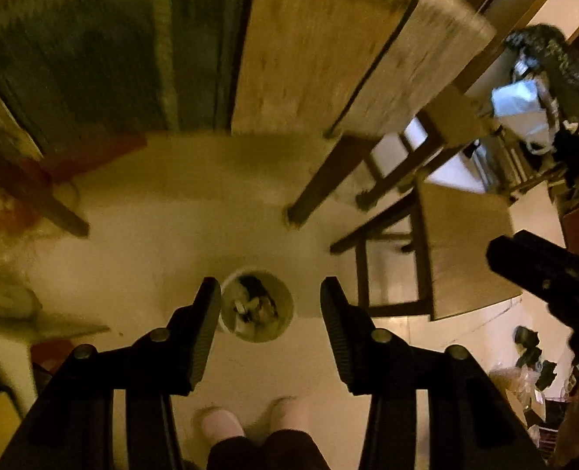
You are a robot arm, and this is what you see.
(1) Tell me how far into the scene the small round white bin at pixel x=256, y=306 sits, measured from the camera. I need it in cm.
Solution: 60.5 centimeters
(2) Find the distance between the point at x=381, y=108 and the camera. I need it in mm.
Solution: 293 millimeters
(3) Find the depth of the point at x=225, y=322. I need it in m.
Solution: 0.568 meters
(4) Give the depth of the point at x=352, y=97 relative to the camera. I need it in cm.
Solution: 26.8 centimeters
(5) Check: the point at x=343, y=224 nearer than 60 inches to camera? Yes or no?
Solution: yes
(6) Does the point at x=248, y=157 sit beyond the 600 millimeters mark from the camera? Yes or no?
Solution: yes
